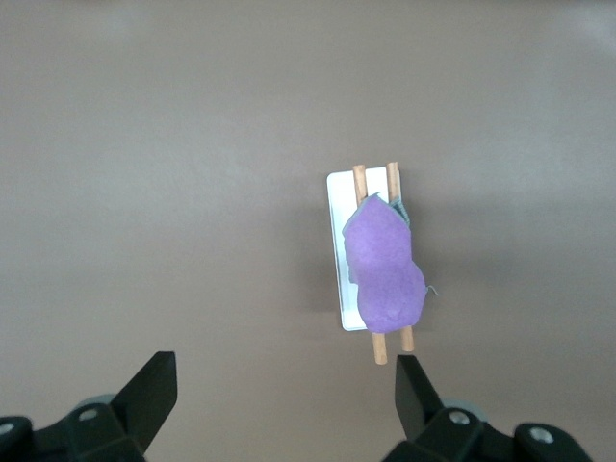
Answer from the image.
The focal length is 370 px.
How far from the camera would you say the towel at (385, 270) is (centimetres)? Leave out the unit.

44.2

For the next grasp on the towel at (385, 270), shift left or shift right?

right

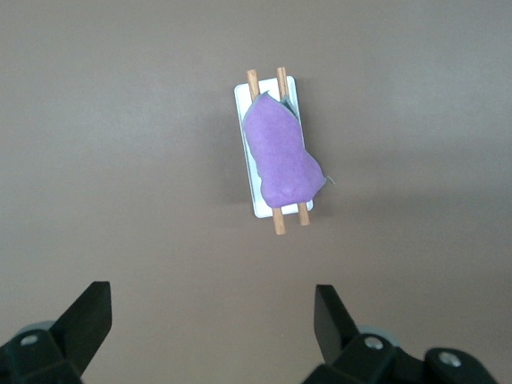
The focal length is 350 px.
How far from the camera would you say the towel at (281, 159) is (centimetres)? Leave out the unit.

49.9

For the next grasp on the towel at (281, 159), shift left or shift right?

right

